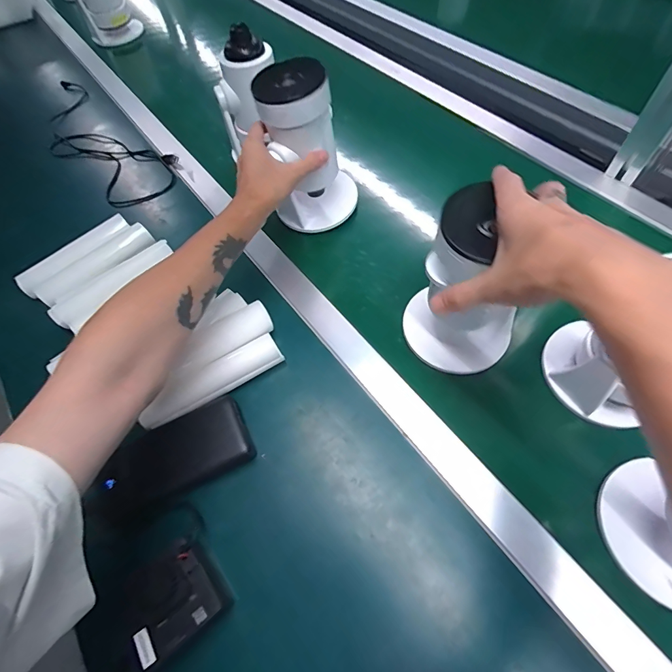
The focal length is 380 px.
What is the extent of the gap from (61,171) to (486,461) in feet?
2.815

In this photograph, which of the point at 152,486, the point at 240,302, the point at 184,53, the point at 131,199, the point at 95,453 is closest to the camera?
the point at 95,453

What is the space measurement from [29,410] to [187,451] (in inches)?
6.70

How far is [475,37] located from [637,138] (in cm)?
69.3

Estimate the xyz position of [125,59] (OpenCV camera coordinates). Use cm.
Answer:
(-50.0, -65.7, 90.2)

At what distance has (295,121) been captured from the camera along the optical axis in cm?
41.8

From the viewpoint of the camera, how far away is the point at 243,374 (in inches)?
16.93

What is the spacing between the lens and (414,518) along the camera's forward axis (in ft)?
1.188

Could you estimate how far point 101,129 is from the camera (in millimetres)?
734

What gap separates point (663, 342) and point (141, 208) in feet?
2.213

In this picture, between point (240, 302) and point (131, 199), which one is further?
point (131, 199)

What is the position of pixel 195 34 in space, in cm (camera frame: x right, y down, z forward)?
(-56.1, -119.9, 151.1)

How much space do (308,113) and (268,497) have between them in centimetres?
40.4

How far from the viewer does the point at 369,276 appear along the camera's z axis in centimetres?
51.3

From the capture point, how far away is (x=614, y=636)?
16.47 inches

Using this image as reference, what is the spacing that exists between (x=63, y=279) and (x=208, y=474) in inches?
13.40

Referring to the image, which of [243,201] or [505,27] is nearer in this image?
[243,201]

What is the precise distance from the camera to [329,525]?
0.365 m

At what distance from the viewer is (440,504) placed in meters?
0.364

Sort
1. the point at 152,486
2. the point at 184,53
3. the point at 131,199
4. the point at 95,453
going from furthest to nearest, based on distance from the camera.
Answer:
the point at 184,53, the point at 131,199, the point at 152,486, the point at 95,453

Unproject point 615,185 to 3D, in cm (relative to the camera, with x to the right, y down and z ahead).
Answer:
(39.9, -21.5, 54.2)

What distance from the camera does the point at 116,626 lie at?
307 mm

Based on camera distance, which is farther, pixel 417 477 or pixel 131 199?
pixel 131 199
